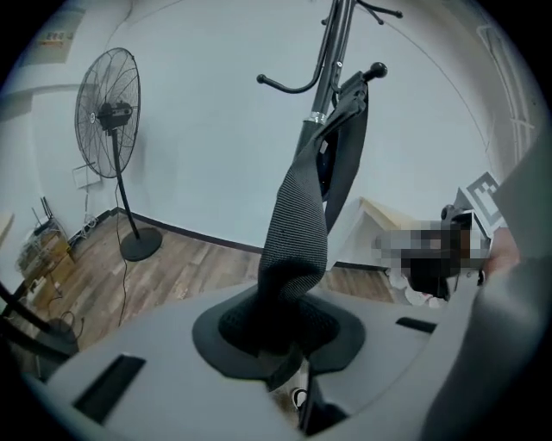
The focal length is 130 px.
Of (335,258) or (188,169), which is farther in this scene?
(335,258)

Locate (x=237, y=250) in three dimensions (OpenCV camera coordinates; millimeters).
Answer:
(-353, 290, 1157)

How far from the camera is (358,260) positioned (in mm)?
1144

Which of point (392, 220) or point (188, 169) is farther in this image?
point (188, 169)

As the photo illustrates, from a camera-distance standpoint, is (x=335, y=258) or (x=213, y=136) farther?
(x=335, y=258)

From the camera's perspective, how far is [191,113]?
629 millimetres

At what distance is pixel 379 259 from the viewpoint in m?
1.14

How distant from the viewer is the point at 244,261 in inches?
42.28

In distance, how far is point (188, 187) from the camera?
896 millimetres

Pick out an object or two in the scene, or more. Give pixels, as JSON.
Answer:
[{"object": "rack", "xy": [333, 52]}, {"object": "hook", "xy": [376, 69]}]

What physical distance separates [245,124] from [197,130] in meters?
0.33

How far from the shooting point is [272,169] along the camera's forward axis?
0.81 m

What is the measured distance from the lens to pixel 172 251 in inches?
38.35

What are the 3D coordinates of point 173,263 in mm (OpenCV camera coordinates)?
(-839, 373, 883)

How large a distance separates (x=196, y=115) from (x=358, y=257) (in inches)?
68.70

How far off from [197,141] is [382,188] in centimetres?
136.6

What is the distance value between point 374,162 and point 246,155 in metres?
0.87

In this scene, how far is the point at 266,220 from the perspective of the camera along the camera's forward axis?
3.296 feet
